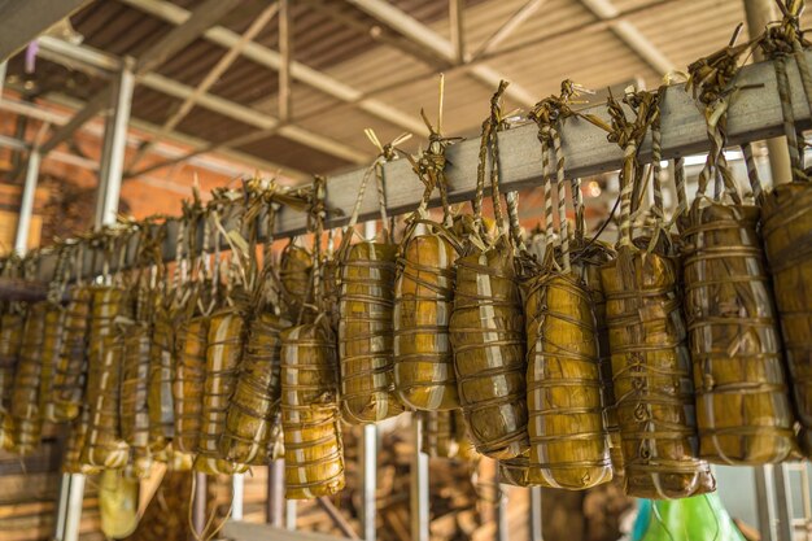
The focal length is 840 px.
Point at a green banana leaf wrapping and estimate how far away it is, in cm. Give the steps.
Position in the image: (734, 337)
Edge pixels: (716, 203), (752, 462)
Size in the image = sqrt((752 - 716)^2 + (462 - 203)^2) = 261 px
True size: about 18.7 cm
Distance from the camera = focal length * true size / size in the image = 840 * 18.7 / 261 = 60.2 cm
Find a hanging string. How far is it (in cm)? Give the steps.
Position in the image: (780, 57)
Edge pixels: (780, 1), (795, 178)
Size in the image = sqrt((795 - 780)^2 + (178 - 1)^2) = 178 px
True size: about 13.6 cm
Distance from the camera = focal length * true size / size in the image = 840 * 13.6 / 178 = 64.2 cm
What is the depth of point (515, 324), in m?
0.710
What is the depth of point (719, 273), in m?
0.612
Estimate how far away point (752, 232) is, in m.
0.616
